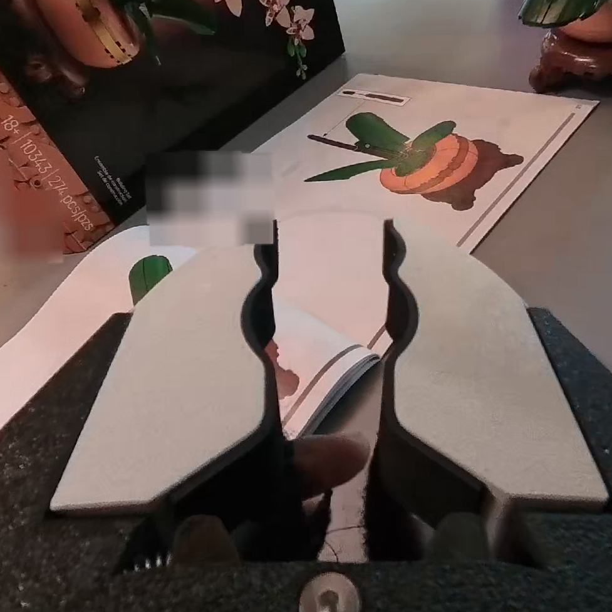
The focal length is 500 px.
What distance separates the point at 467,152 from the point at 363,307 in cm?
11.7

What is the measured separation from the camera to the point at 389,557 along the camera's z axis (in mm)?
154

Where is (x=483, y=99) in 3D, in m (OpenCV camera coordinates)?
(0.110, -0.128, 0.294)

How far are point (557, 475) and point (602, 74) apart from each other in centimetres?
26.5

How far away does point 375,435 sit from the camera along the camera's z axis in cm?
17.9

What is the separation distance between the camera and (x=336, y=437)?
182mm

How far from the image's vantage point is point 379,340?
0.203 meters

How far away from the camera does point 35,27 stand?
0.812 ft

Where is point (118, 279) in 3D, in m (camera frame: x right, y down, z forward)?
(-0.097, -0.016, 0.270)

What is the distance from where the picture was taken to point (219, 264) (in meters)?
0.108

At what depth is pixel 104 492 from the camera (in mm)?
69

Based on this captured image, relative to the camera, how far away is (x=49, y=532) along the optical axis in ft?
0.213

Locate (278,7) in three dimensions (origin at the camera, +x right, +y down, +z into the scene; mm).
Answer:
(-18, -212, 337)

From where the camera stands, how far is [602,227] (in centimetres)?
20.5
